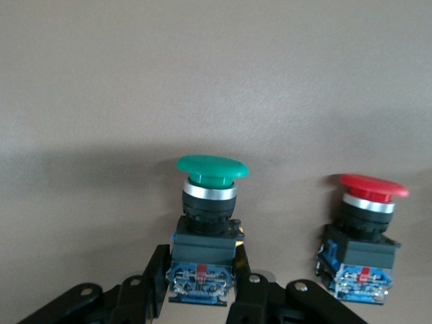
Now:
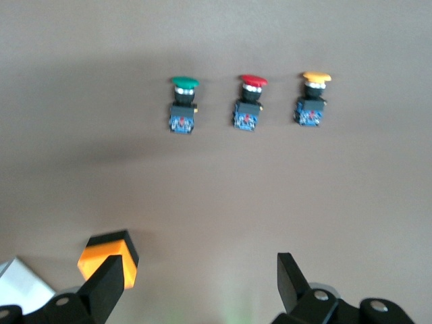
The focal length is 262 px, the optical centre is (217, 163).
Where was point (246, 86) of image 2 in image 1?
[355, 201]
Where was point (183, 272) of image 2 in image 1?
out of view
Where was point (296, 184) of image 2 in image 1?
out of view
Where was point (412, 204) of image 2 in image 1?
out of view
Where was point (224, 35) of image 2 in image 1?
[293, 97]
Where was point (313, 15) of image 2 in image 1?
out of view
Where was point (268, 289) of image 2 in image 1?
out of view
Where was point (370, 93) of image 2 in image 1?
out of view
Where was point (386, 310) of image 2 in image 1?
on the gripper
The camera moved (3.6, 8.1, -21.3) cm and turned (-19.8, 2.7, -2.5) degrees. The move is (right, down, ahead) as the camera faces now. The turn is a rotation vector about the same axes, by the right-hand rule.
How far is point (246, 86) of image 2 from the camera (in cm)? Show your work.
Same point in image 1: (355, 201)
Lens distortion: small
With the camera's turn undone = (355, 201) rotated by (19.8, -2.7, 2.5) degrees = (341, 115)
Parallax in x = 341 - 246 = 95 px
Pixels from centre = 341 - 217 = 124 px
Depth = (focal length * move right - pixels from centre * move ahead) / parallax = (262 * 3.6 - 124 * (-21.3)) / 95 = (943.2 - (-2641.2)) / 95 = 3584.4 / 95 = 37.7 cm
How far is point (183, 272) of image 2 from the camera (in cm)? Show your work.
Same point in image 1: out of view, so can't triangulate
Depth by eye ≈ 54.2 cm
